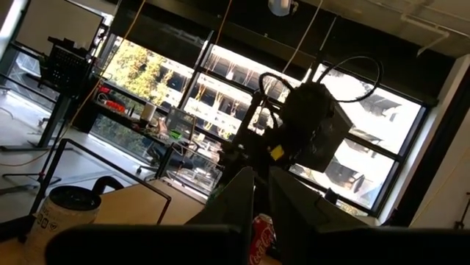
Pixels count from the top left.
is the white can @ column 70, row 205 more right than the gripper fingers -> No
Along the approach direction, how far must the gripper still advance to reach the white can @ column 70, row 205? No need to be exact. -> 12 centimetres in the pointing direction.
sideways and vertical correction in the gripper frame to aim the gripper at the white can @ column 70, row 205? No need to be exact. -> Move the gripper 20 centimetres to the left and 11 centimetres down.
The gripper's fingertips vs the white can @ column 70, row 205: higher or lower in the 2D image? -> In the 2D image, the gripper's fingertips appear higher than the white can @ column 70, row 205.
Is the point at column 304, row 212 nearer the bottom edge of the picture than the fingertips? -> Yes.
